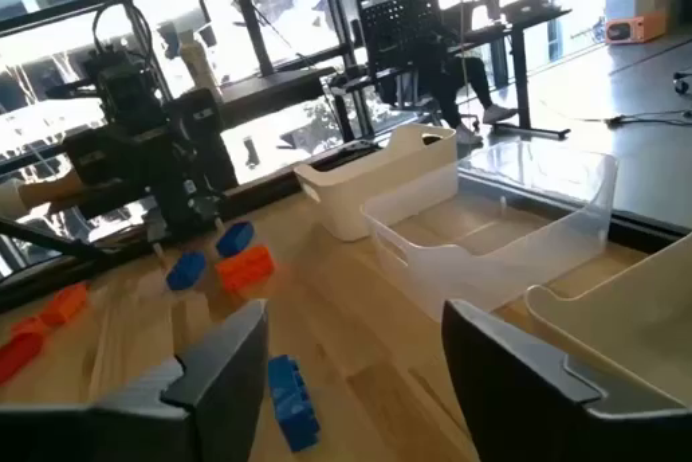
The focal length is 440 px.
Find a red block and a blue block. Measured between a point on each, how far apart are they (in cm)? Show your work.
Red block: pixel (14, 355), depth ≈ 49.9 cm
Blue block: pixel (235, 241), depth ≈ 61.0 cm
Offset in the image plane ≈ 27.1 cm
Depth offset = 61.0 - 49.9 = 11.1 cm
Total distance = sqrt(offset in the image plane^2 + depth offset^2) = sqrt(27.1^2 + 11.1^2) = 29.3 cm
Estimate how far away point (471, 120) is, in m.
3.632
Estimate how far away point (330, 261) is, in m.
0.520
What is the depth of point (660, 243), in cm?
35.7
